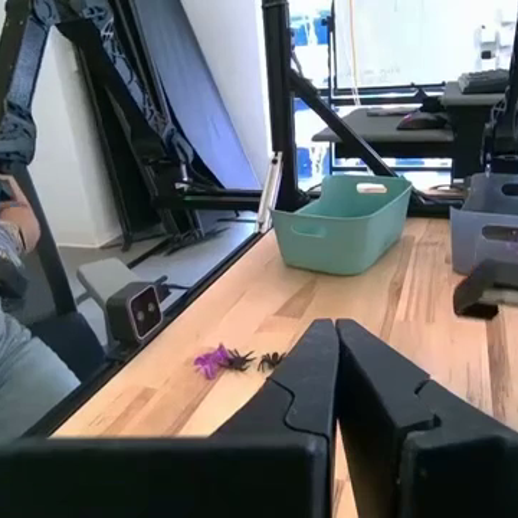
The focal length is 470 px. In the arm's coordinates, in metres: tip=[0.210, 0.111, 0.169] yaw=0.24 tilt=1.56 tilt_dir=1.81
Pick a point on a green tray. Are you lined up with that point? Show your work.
Green tray: at (335, 236)
Where the gripper would land, going straight down: below the image
Offset right in the image ≈ 0.030 m
Offset up in the image ≈ 0.423 m
Image right, in the arm's axes = (cos(yaw), sin(yaw)) = (cos(0.24), sin(0.24)) = (0.971, 0.238)
Image up, in the arm's axes = (-sin(yaw), cos(yaw)) = (-0.238, 0.971)
Move = offset right * image right + offset up * image up = 0.030 * (0.971, 0.238) + 0.423 * (-0.238, 0.971) = (-0.072, 0.418) m
Goal = tip + move = (0.210, 0.111) + (-0.072, 0.418) = (0.138, 0.529) m
Distance to move = sqrt((-0.072)^2 + 0.418^2) = 0.424 m
Lined up (within 0.02 m)? 0.424 >= 0.02, so no
